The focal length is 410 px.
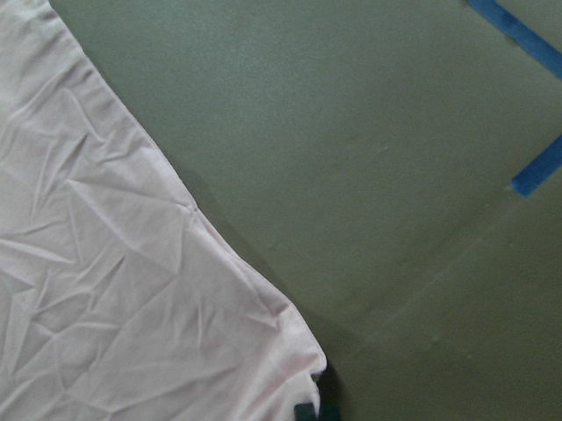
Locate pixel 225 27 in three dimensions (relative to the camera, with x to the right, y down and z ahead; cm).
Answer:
(-3.2, -10.3, 23.0)

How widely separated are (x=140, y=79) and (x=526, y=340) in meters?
0.237

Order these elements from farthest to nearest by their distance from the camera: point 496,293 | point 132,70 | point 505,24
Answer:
point 132,70, point 505,24, point 496,293

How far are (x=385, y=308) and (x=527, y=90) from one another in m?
0.125

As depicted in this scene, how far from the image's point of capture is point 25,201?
23.0 cm

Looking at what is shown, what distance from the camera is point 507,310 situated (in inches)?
7.08

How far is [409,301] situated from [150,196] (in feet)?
0.462

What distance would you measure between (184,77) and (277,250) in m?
0.111

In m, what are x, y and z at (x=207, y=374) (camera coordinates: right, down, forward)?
(-0.036, 0.079, 0.195)

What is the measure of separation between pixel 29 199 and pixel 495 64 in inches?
10.20

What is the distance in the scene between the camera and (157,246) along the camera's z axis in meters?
0.210

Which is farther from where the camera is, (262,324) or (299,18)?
(299,18)

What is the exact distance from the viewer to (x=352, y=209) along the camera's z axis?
200mm

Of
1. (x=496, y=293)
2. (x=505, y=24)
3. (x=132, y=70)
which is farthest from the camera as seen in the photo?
(x=132, y=70)

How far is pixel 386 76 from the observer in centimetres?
20.9

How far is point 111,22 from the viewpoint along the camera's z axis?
24.4 centimetres

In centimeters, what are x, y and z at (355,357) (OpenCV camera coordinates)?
(3.4, 6.8, 18.7)

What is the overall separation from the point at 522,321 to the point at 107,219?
8.21 inches

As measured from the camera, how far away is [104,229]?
0.715 ft

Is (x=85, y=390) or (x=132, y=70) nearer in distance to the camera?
(x=85, y=390)

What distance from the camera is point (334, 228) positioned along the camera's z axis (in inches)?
7.84

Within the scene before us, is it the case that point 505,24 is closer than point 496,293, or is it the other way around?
point 496,293

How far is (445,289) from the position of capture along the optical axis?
18.6 cm
